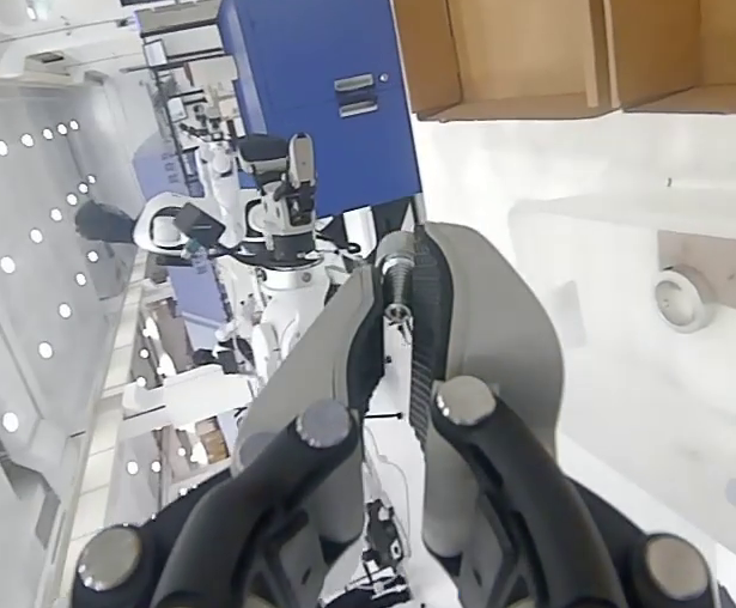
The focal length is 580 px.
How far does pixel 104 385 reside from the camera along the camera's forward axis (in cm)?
613.6

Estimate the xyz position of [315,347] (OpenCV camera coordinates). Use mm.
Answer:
(-8, 7, 108)

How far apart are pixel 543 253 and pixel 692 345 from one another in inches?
5.19

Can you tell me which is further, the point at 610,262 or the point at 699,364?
the point at 610,262

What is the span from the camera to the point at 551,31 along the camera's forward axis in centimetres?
46.8

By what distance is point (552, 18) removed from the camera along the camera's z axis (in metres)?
0.46

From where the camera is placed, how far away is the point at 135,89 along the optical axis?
621.8 cm

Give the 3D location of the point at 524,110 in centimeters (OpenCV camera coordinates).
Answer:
(13.5, -16.1, 45.9)

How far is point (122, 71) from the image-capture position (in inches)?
245.16

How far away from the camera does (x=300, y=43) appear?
4.574ft

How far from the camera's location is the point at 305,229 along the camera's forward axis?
2.050 feet

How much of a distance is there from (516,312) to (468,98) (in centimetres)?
57.8

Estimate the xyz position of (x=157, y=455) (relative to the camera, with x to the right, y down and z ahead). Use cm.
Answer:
(-207.3, 151.3, 595.1)

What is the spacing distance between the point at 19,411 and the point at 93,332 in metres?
1.42

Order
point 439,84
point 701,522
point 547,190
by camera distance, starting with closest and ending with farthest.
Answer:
point 701,522 → point 547,190 → point 439,84

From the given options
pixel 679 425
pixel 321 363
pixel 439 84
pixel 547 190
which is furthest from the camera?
pixel 439 84

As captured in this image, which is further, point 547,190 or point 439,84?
point 439,84

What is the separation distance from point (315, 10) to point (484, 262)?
1.50 metres

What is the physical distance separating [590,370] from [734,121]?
0.746ft

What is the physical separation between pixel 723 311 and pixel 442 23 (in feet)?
1.37

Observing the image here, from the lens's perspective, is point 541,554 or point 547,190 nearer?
point 541,554

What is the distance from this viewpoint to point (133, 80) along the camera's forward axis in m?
6.21

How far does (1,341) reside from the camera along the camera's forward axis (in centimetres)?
543.6
